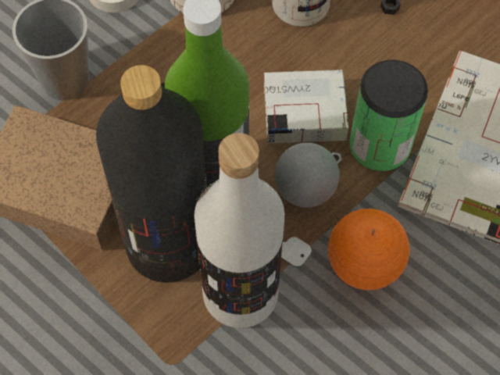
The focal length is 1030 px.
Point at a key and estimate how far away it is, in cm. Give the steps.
Location: (295, 251)
Endpoints: (288, 262), (301, 240)
Apparent size = sqrt((301 - 288)^2 + (262 - 240)^2) = 26 px
True size: about 2.7 cm
Depth = focal length * true size / apparent size = 1030 * 2.7 / 26 = 107.0 cm
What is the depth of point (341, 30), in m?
1.172
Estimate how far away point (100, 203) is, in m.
1.028
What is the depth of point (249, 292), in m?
0.928
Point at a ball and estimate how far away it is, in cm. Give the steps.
Location: (306, 175)
Endpoints: (275, 175), (338, 175)
Apparent size = 338 - 275 = 63 px
True size: about 6.4 cm
Depth = focal length * true size / apparent size = 1030 * 6.4 / 63 = 104.6 cm
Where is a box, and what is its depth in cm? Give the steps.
Location: (305, 106)
Endpoints: (265, 108), (345, 105)
Apparent size = sqrt((345 - 265)^2 + (108 - 105)^2) = 80 px
True size: about 8.5 cm
Depth = focal length * true size / apparent size = 1030 * 8.5 / 80 = 109.4 cm
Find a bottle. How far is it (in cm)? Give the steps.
Location: (154, 174)
Endpoints: (106, 177), (205, 169)
Apparent size = sqrt((205 - 106)^2 + (177 - 169)^2) = 99 px
True size: about 8.5 cm
Depth = focal length * true size / apparent size = 1030 * 8.5 / 99 = 88.4 cm
